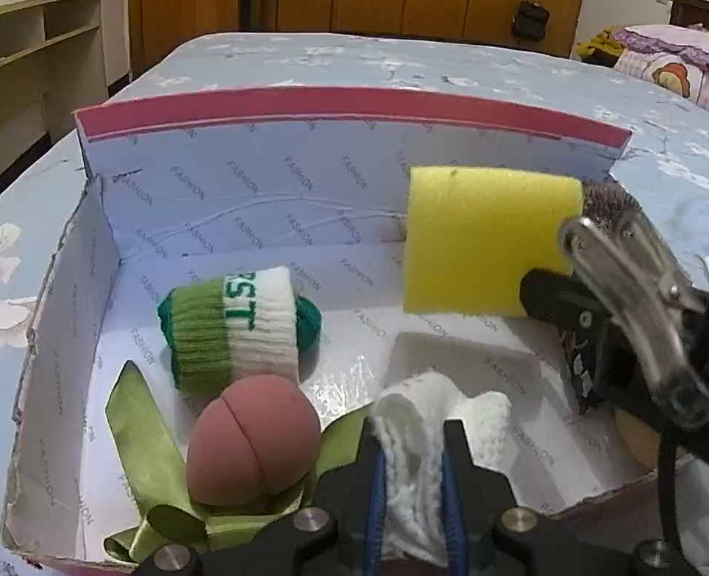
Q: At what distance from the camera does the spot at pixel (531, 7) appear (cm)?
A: Roughly 226.5 cm from the viewpoint.
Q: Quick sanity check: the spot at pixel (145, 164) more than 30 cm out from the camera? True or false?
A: false
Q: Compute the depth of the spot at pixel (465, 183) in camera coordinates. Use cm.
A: Its depth is about 15.3 cm.
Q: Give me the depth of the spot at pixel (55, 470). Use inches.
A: 4.9 in, roughly.
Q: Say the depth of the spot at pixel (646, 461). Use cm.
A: Approximately 14.7 cm.
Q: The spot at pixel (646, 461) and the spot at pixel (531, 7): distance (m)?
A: Estimated: 2.963 m.
